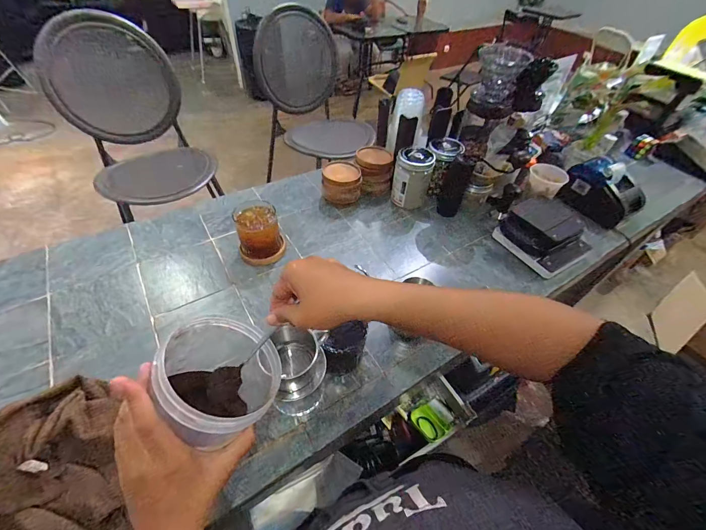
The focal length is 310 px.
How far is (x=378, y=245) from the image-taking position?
2.343ft

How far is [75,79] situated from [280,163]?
742 mm

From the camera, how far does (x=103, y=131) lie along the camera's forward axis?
1.158 meters

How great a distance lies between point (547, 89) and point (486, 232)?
0.720m

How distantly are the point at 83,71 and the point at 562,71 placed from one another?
5.232ft

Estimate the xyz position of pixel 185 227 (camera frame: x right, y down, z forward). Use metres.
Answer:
(-0.382, -0.085, 0.717)

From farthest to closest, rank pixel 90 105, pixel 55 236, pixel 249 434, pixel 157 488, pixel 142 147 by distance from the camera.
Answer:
pixel 55 236 > pixel 142 147 > pixel 90 105 > pixel 249 434 > pixel 157 488

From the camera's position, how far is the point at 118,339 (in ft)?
1.755

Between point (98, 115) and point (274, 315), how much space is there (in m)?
1.302

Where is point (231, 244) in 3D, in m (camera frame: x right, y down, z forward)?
(-0.263, -0.046, 0.684)

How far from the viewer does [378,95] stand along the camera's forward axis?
2.608 metres

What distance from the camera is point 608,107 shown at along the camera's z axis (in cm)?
82.0

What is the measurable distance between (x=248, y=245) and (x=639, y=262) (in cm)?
230.1

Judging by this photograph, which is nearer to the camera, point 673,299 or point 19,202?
point 673,299

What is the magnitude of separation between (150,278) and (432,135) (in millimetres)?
731

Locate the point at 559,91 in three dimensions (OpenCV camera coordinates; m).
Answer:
(0.684, -0.572, 1.040)

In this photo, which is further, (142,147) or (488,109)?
(142,147)

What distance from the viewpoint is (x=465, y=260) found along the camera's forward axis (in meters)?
0.704

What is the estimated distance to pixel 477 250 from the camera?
0.723m

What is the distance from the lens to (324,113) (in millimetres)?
1553

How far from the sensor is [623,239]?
745mm

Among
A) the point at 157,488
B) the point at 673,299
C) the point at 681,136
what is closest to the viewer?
the point at 157,488

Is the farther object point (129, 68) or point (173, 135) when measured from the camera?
point (173, 135)
